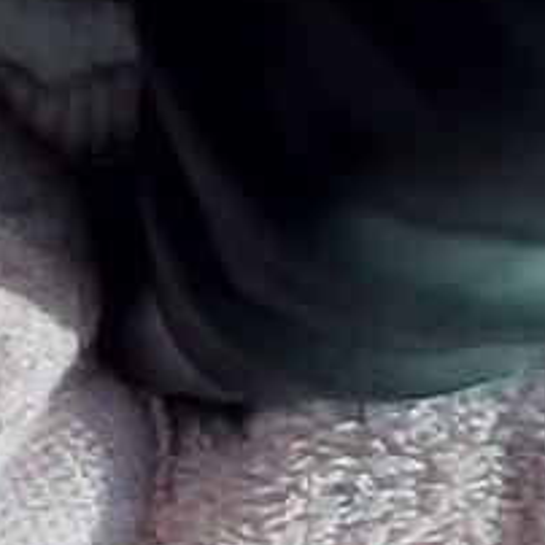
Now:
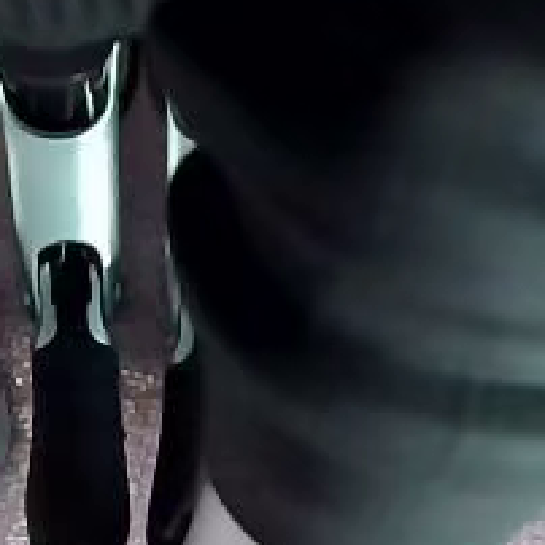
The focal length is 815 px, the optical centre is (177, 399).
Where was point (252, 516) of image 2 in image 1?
on the gripper
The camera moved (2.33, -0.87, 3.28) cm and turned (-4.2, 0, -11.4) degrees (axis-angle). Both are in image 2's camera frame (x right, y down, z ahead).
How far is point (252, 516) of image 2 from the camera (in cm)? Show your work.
Match in image 1: it moves with the camera, so can't triangulate
Estimated depth ≈ 7.4 cm
